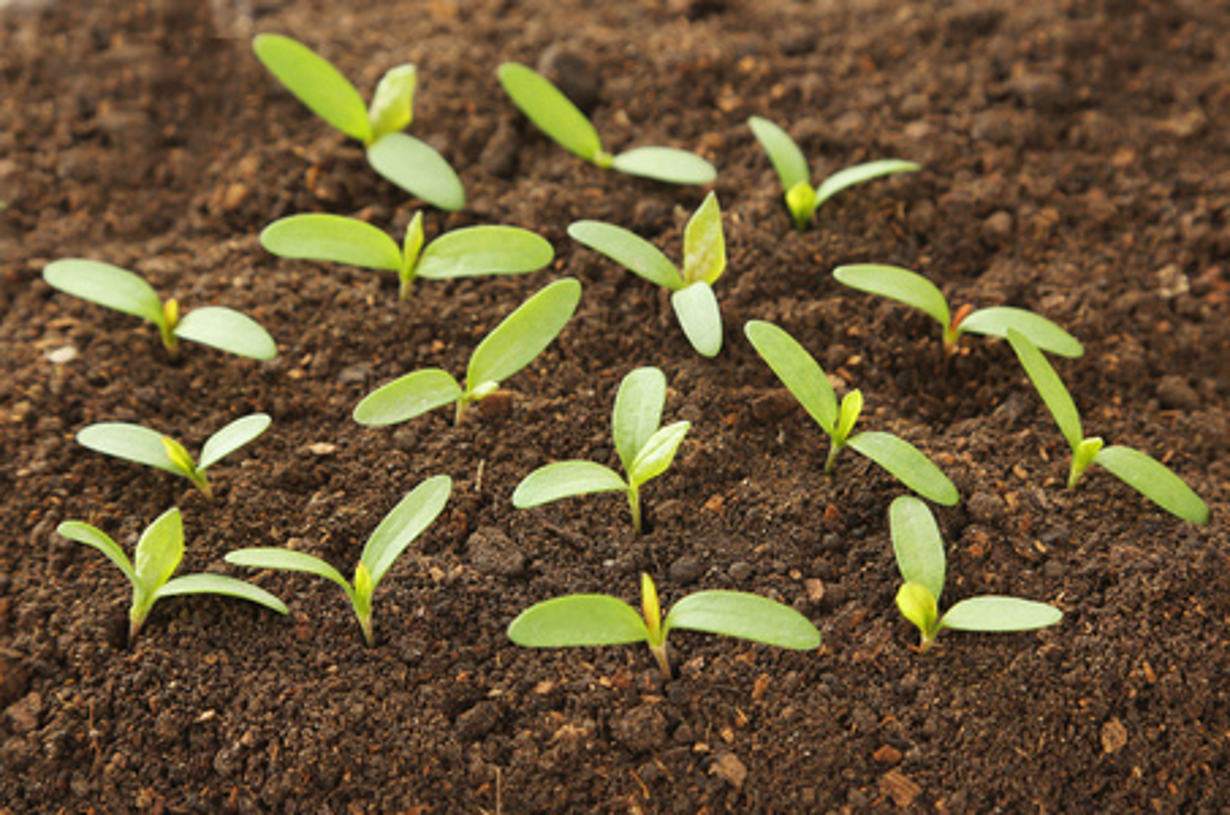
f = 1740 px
### For this image, determine the depth of the pair of leaves seen at [962, 321]. Answer in a sentence.
The camera is 288mm from the pair of leaves seen at [962, 321].

### Judge whether the green seedling seen at [655, 628] lies more than 200mm away from the camera.
Yes.

### What's the camera depth reading for the green leaf seen at [745, 620]? Answer in a sentence.
I'd estimate 244mm.

